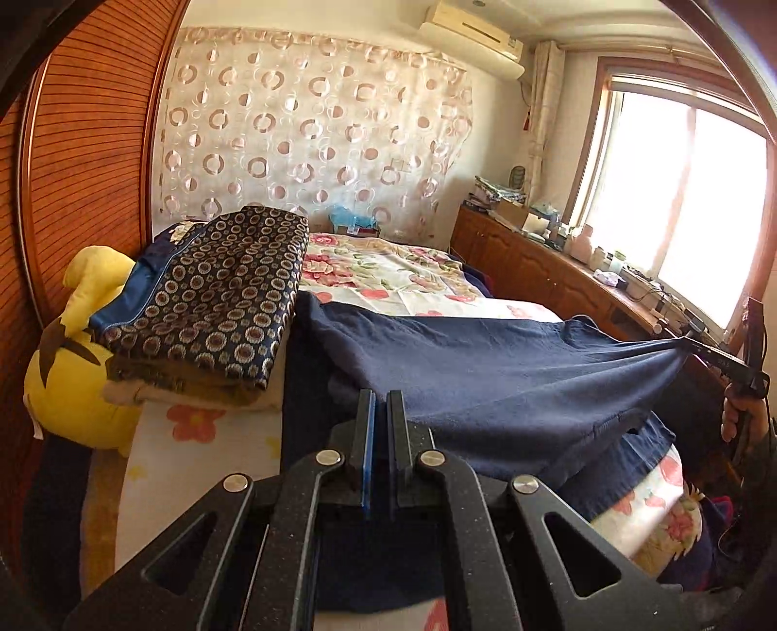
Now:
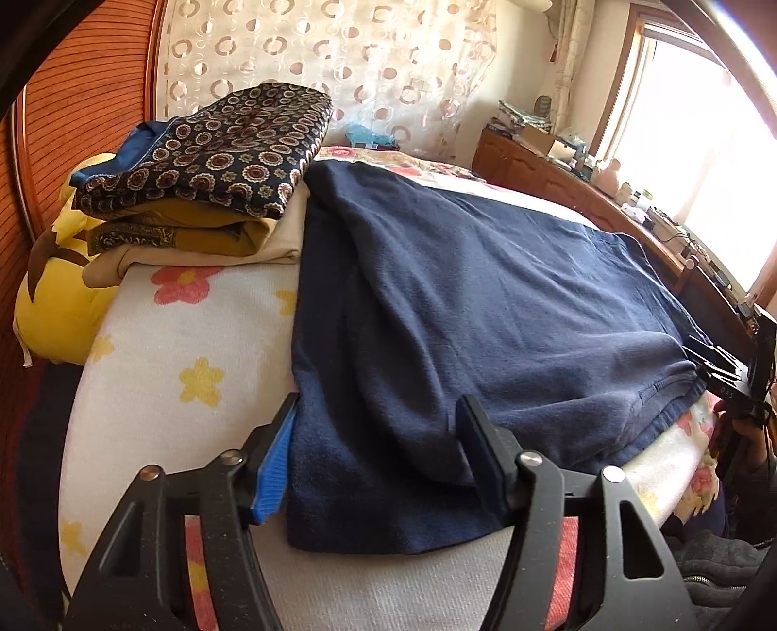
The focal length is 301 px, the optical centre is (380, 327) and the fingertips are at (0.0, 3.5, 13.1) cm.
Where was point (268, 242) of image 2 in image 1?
[257, 396]
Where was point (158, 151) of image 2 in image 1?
[160, 295]
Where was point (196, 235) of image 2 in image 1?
[201, 388]
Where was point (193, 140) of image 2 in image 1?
[188, 283]
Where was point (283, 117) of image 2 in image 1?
[263, 267]
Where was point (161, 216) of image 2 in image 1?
[171, 370]
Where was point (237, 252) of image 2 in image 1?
[234, 402]
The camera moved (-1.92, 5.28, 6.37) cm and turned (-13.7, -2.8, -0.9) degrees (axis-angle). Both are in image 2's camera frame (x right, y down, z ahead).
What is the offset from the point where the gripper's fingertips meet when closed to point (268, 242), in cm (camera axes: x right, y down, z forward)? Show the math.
Match in image 1: (257, 396)
Lens distortion: too large to triangulate
Depth ≈ 17.7 cm
Right of the camera ≈ -7.2 cm
Down from the camera ≈ -5.4 cm
From the fingertips = (right, down, depth) − fingertips = (-7.2, -5.4, 17.7) − (0.0, 3.5, 13.1) = (-7.2, -8.9, 4.6) cm
Between the fingers? no
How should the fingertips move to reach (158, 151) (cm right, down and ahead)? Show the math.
Match in image 1: (160, 295)
Lens distortion: too large to triangulate
Depth ≈ 15.8 cm
Right of the camera ≈ -17.7 cm
Down from the camera ≈ -14.0 cm
From the fingertips = (right, down, depth) − fingertips = (-17.7, -14.0, 15.8) − (0.0, 3.5, 13.1) = (-17.7, -17.5, 2.7) cm
Between the fingers? no
